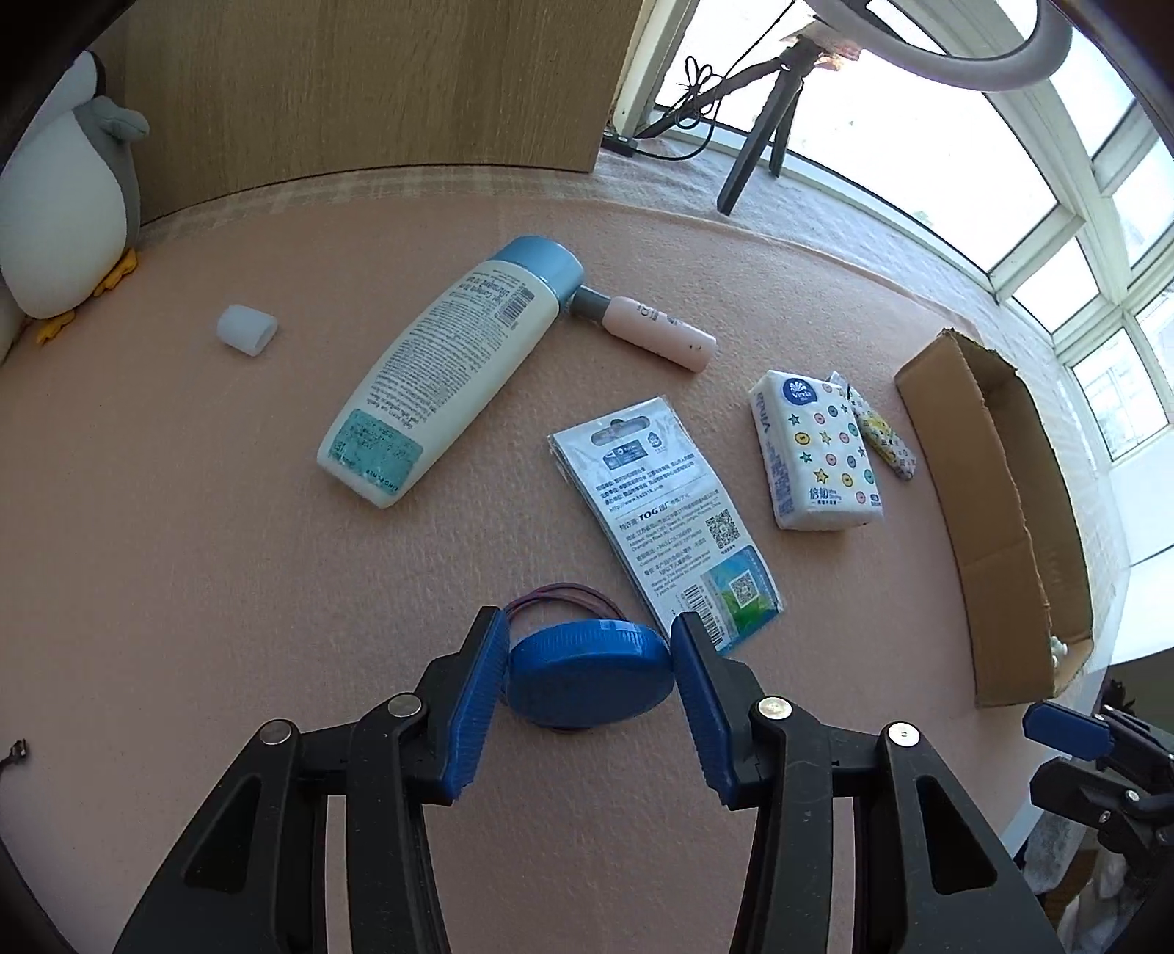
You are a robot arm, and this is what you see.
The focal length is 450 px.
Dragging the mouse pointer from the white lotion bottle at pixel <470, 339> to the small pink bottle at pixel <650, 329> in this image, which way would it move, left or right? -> right
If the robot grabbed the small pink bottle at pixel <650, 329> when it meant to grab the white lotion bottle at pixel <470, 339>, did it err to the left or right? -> right
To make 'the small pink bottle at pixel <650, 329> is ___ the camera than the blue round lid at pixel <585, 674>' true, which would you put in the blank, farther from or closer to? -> farther from
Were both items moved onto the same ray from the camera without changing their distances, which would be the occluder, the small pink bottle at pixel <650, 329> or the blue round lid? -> the blue round lid
